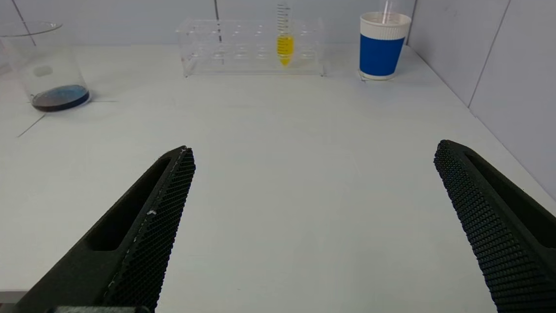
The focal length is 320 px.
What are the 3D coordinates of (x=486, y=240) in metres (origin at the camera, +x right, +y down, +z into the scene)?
(0.060, 0.024, 0.089)

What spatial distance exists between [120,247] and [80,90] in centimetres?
47.0

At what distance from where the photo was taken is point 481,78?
0.411 meters

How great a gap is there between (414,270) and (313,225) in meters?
0.086

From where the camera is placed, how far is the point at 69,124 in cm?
42.4

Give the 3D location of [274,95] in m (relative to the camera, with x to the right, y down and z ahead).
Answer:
(-0.005, -0.091, 0.480)

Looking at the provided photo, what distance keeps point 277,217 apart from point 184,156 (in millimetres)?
175

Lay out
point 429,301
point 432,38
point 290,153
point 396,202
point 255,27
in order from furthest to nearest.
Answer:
1. point 255,27
2. point 432,38
3. point 290,153
4. point 396,202
5. point 429,301

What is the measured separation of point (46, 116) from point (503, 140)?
58.5cm

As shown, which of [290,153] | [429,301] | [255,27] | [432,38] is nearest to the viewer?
[429,301]

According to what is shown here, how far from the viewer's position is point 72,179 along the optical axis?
33.2cm

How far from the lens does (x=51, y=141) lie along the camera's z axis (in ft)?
1.286

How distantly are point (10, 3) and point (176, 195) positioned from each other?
0.799 m

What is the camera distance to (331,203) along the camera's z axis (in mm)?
293

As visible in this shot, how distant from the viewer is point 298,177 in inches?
12.80

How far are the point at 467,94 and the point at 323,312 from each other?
38.6 centimetres

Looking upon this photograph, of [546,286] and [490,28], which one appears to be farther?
[490,28]

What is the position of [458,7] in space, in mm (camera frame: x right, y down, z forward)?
(269, -222, 469)

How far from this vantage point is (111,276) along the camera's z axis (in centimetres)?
7.0

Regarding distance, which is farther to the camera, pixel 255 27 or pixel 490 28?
pixel 255 27

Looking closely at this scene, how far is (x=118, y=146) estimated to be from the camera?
37.9 cm

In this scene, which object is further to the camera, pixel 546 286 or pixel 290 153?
pixel 290 153

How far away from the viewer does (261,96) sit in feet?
1.569
